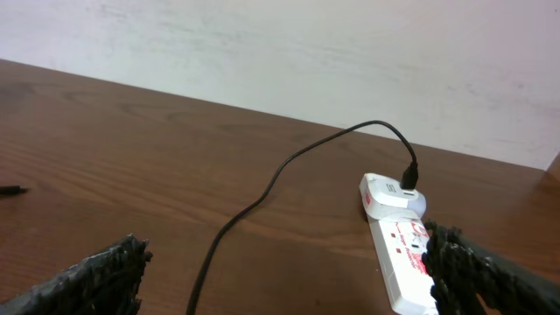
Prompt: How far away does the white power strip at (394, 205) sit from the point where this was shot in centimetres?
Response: It's about 32.6 centimeters away.

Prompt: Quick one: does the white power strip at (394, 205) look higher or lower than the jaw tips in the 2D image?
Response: The white power strip at (394, 205) is higher in the 2D image.

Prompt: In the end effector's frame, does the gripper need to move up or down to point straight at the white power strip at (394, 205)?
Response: Go down.

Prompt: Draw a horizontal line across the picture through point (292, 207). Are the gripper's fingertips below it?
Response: Yes.

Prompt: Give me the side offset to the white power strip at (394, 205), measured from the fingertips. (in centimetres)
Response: 13.3 centimeters right.

